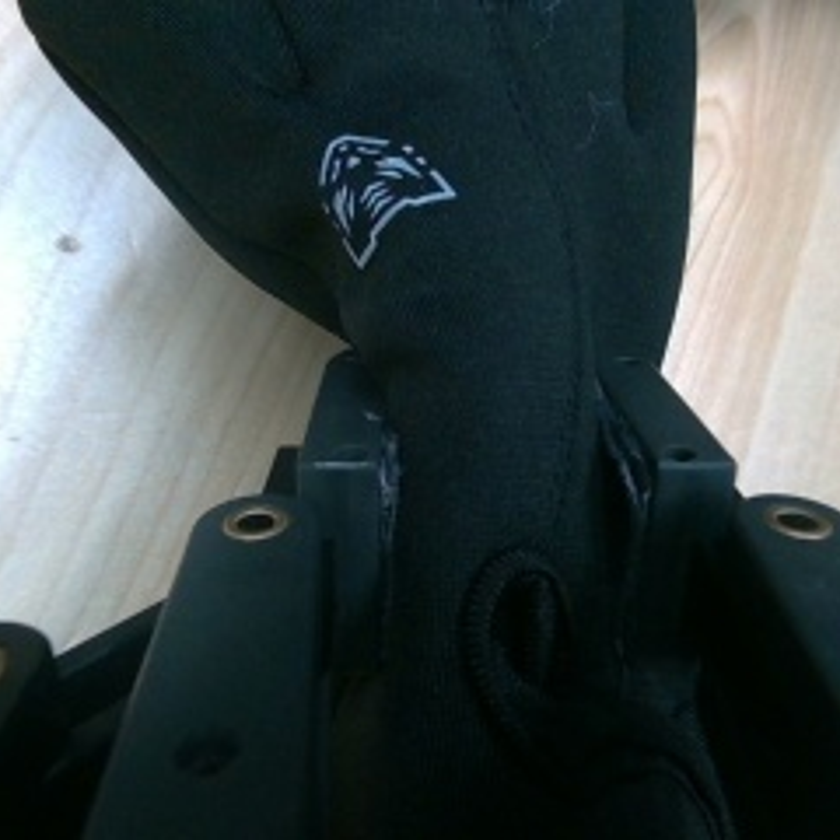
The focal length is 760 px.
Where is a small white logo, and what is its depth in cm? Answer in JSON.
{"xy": [376, 180], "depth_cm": 9.4}
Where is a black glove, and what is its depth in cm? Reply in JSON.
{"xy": [421, 152], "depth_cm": 9.4}
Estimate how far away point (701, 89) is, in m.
0.21
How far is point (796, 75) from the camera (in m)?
0.23
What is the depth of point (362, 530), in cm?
8.2
